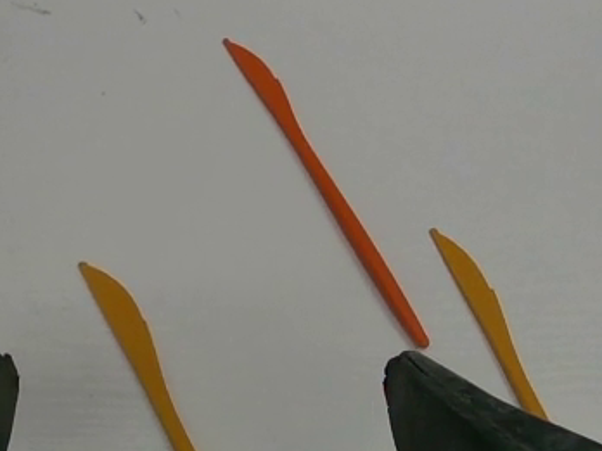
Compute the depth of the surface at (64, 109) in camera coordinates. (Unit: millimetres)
roughly 319 mm
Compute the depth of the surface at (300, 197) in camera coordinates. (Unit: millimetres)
roughly 316 mm
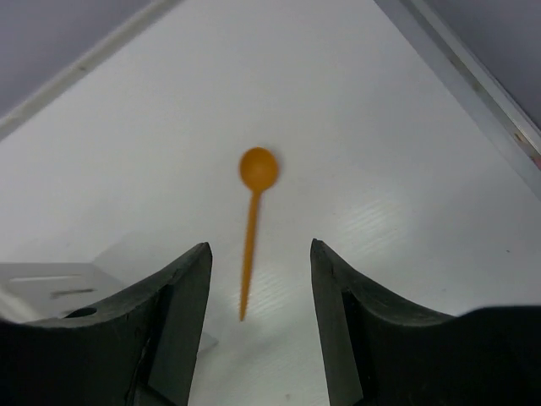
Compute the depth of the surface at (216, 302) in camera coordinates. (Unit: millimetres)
roughly 346 mm
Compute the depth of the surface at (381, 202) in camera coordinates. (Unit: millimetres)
roughly 317 mm
